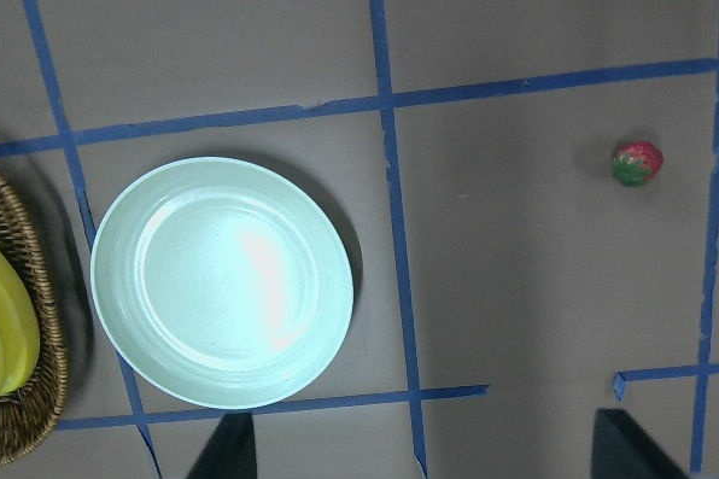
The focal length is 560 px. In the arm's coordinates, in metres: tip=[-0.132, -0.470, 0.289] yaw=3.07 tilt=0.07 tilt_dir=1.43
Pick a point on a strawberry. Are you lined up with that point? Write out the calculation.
Strawberry: pixel (636, 163)
Spot straight below the gripper: (406, 237)
Gap right in the image ≈ 0.157 m
Gap up in the image ≈ 0.055 m
Image right, in the arm's axes = (cos(yaw), sin(yaw)) = (cos(3.07), sin(3.07)) = (-0.997, 0.072)
Image up, in the arm's axes = (-sin(yaw), cos(yaw)) = (-0.072, -0.997)
Move = gap right * image right + gap up * image up = 0.157 * (-0.997, 0.072) + 0.055 * (-0.072, -0.997) = (-0.160, -0.044) m
Goal = tip + move = (-0.132, -0.470) + (-0.160, -0.044) = (-0.292, -0.514) m
Length of the move = sqrt((-0.160)^2 + (-0.044)^2) = 0.166 m
Lined up (within 0.02 m)? 0.166 >= 0.02, so no
